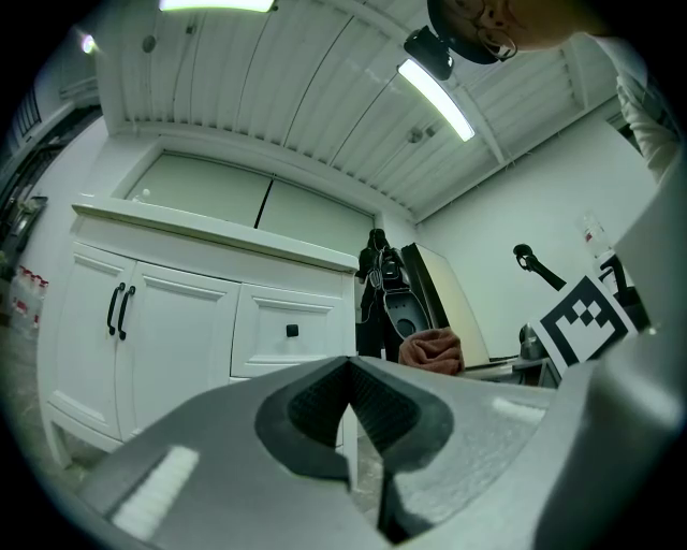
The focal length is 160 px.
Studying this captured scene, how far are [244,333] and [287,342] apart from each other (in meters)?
0.11

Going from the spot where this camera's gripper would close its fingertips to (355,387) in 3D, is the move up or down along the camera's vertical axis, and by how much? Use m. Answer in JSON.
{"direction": "down", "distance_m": 0.022}

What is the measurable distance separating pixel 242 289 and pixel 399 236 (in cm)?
251.5

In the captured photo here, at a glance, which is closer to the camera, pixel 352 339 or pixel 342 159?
pixel 352 339

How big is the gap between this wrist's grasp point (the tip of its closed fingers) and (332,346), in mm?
369

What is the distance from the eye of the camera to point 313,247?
482 millimetres

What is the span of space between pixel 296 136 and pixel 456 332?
3065 mm

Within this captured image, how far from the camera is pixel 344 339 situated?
46.8cm

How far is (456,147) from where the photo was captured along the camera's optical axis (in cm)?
161.8

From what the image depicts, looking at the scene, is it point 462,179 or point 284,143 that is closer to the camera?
point 284,143

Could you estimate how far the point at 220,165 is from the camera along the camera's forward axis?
159.3 cm

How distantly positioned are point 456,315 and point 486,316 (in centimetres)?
63.9

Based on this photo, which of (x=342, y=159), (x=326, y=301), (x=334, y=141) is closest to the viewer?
(x=326, y=301)

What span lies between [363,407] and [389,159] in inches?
103.43

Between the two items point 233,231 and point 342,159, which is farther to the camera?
point 342,159

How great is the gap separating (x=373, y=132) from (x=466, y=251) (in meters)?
2.16

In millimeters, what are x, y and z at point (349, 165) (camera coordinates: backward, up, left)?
(-2108, 1608, -77)

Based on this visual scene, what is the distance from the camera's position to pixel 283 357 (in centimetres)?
36.9

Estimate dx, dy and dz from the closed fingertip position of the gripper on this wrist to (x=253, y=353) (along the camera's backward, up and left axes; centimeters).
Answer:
(-22.3, -13.3, 22.2)

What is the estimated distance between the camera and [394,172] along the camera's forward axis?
2.15m

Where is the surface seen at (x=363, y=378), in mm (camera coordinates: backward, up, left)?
(-89, -63, -12)

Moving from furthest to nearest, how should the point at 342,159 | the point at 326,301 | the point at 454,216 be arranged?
the point at 454,216, the point at 342,159, the point at 326,301

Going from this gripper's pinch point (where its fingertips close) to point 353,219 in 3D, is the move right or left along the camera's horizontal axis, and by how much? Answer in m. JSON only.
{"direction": "right", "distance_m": 0.144}

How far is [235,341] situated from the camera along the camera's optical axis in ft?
1.05

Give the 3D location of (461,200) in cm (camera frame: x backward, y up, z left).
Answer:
(-227.0, 128.6, -200.0)

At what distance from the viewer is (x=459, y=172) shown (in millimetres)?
1962

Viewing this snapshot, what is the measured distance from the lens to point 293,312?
42.2 centimetres
